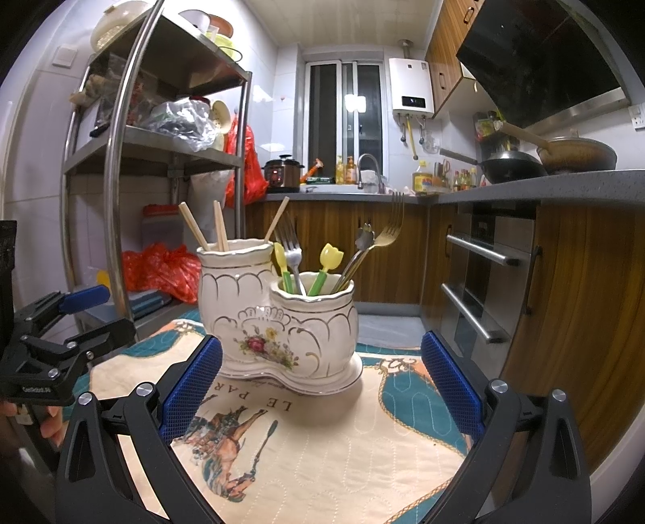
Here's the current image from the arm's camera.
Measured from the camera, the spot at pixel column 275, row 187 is five feet away.
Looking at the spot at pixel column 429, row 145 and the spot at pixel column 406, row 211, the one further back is the spot at pixel column 429, row 145.
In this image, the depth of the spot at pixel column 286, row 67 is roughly six feet.
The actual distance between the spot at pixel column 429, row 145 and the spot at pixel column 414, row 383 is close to seven feet.
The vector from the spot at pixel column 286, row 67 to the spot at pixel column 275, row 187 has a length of four feet.
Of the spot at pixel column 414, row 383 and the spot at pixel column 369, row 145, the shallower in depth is the spot at pixel column 414, row 383.
